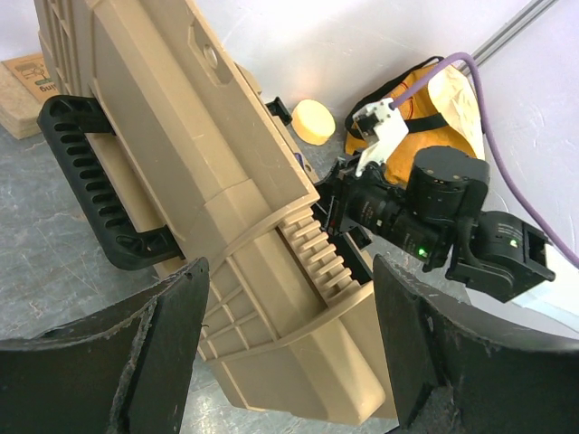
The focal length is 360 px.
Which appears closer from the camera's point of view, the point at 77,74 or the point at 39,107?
the point at 77,74

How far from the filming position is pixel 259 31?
2.207 ft

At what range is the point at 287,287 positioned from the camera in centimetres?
18.2

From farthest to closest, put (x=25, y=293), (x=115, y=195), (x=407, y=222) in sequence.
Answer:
(x=25, y=293)
(x=407, y=222)
(x=115, y=195)

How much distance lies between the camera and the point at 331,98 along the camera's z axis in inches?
35.50

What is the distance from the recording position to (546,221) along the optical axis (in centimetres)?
79.2

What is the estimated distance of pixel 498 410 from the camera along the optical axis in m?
0.062

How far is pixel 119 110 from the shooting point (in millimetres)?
246

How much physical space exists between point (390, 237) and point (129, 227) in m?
0.268

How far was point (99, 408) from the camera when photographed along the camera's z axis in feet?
0.217

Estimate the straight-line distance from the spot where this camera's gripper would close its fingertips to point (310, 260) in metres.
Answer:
0.033

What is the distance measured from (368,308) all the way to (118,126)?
219mm

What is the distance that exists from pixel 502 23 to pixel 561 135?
0.992 feet

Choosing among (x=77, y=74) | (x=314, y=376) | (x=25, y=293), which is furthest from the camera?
(x=25, y=293)

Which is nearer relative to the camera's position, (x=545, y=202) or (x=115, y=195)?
(x=115, y=195)

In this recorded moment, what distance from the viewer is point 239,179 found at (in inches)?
7.78

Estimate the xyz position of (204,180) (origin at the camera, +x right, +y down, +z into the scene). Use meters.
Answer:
(-0.050, -0.021, 0.195)

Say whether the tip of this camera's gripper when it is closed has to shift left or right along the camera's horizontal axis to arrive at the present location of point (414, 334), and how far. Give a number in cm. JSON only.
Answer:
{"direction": "right", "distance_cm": 3.5}

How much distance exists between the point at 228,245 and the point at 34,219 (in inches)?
17.42

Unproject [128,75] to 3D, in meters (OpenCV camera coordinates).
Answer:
(-0.101, -0.086, 0.212)

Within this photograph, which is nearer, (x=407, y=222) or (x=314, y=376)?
(x=314, y=376)

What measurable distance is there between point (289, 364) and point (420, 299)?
0.393 ft

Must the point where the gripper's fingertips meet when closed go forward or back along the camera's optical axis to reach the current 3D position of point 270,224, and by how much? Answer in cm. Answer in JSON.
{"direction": "forward", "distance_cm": 2.6}

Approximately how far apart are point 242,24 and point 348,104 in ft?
1.262

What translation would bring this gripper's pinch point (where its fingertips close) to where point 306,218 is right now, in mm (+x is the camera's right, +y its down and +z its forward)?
(8, -20, 41)

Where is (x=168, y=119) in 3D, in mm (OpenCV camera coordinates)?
(-72, -56, 201)

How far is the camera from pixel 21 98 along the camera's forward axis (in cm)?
50.3
